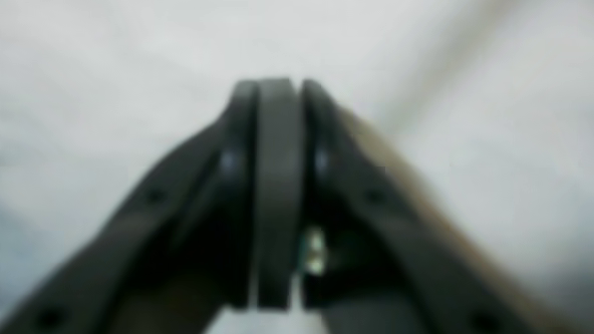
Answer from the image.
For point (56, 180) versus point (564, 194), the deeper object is point (56, 180).
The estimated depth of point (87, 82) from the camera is 16.0 cm.
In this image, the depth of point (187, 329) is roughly 9.0 cm.
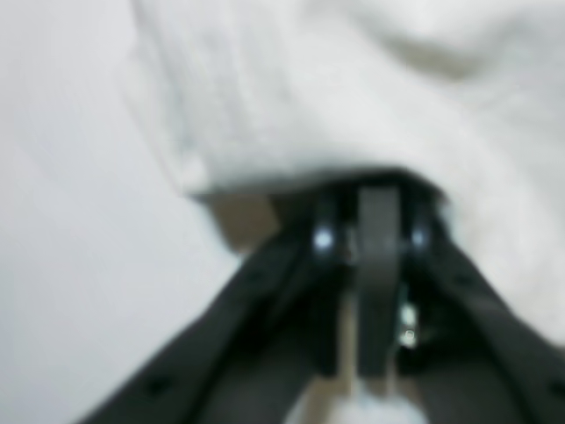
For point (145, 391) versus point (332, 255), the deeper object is point (332, 255).
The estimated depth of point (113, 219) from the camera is 12.3 cm.
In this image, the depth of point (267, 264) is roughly 9.3 cm.
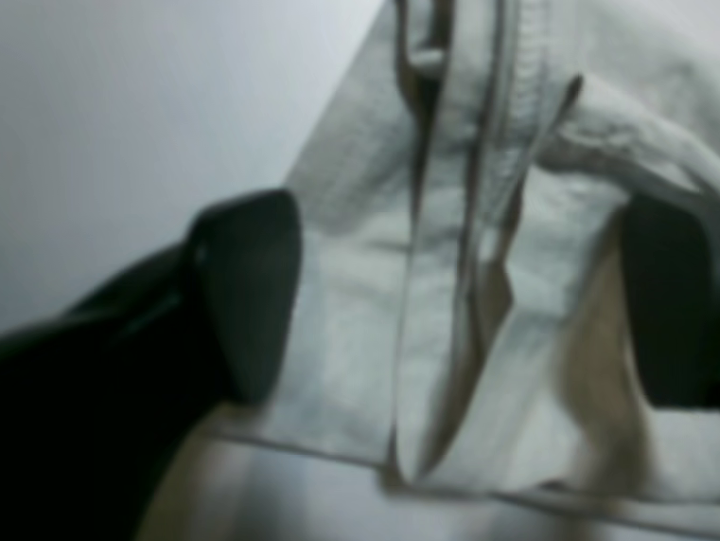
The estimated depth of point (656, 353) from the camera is 8.0 cm.
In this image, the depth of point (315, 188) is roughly 11.0 cm.
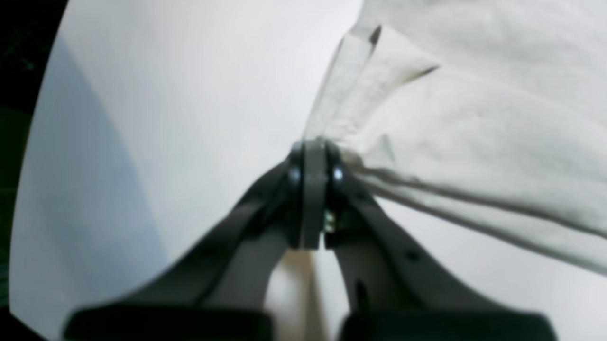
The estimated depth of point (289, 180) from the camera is 9.4 cm.
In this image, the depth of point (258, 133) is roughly 15.2 cm.
